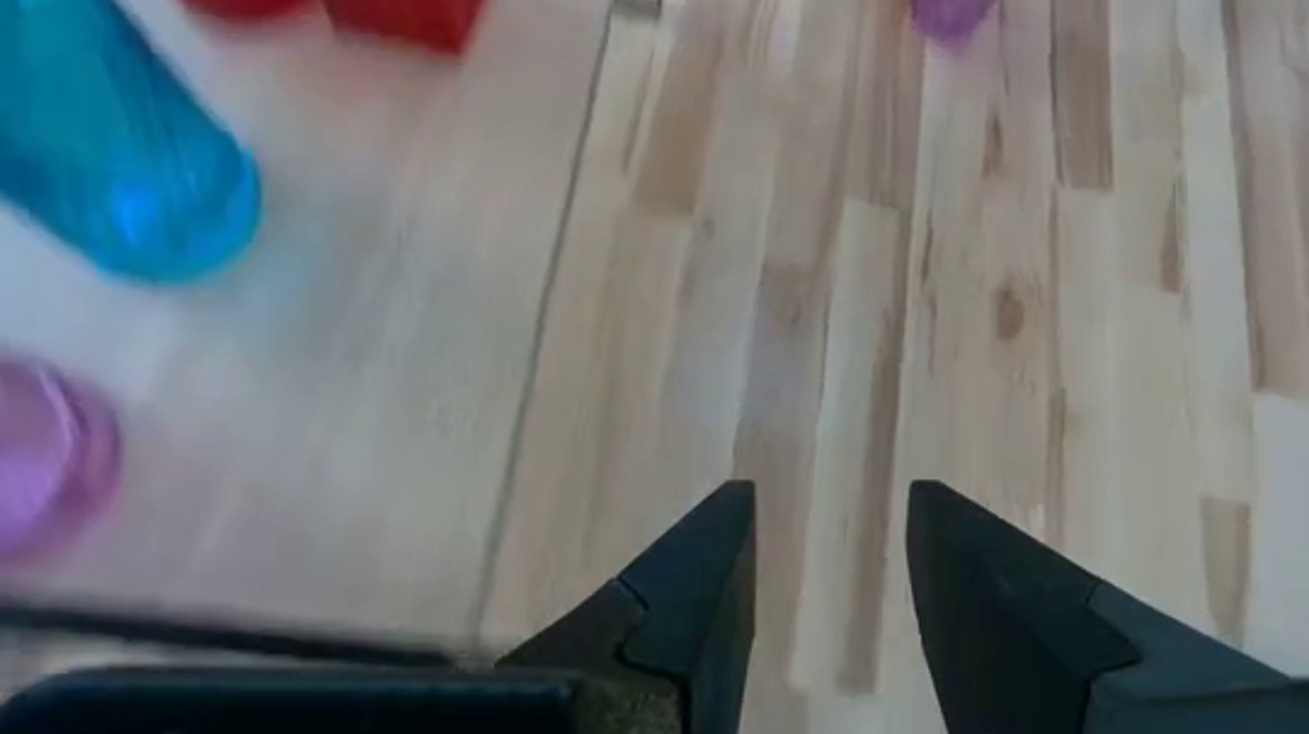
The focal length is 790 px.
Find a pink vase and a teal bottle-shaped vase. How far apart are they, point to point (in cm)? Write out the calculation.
Pink vase: at (52, 417), depth ≈ 23.0 cm
Teal bottle-shaped vase: at (117, 163), depth ≈ 21.8 cm
Offset in the image plane ≈ 7.8 cm
Depth offset = 23.0 − 21.8 = 1.2 cm
Total distance = √(offset in the image plane² + depth offset²) = √(7.8² + 1.2²) = 7.9 cm
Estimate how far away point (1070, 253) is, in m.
0.49
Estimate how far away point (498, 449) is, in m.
0.27
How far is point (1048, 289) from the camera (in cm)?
48.2
